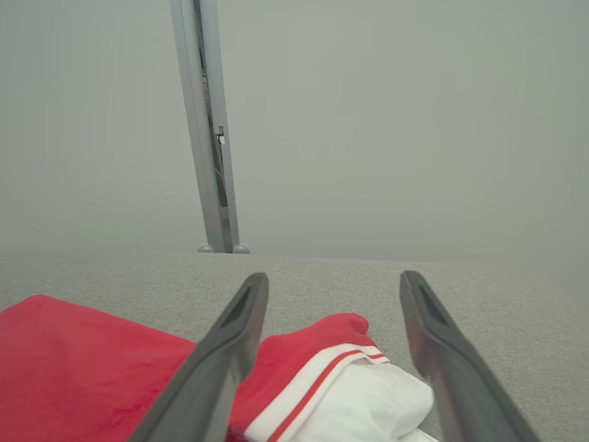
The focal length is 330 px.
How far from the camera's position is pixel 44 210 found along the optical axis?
2.556 ft

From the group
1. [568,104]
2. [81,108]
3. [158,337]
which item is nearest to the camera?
[158,337]

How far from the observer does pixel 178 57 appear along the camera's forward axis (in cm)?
62.9

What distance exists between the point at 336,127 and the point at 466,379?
614 mm

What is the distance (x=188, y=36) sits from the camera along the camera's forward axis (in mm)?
620

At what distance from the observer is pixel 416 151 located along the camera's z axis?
2.056 feet

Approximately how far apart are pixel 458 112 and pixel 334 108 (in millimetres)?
229

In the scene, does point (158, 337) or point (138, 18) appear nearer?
point (158, 337)

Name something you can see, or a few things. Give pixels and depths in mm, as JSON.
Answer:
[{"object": "white cloth", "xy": [363, 405], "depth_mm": 152}]

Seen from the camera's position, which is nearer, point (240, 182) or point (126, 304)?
point (126, 304)

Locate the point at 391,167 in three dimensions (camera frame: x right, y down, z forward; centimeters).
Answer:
(19.3, -10.6, 64.7)

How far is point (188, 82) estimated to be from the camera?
0.644 metres

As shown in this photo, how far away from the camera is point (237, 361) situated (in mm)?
78

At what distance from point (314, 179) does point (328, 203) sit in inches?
2.25

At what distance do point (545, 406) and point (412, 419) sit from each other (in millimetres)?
120

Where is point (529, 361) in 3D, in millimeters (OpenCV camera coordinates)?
(203, 121, 249)

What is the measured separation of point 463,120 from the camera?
1.948ft

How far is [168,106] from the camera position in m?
0.661
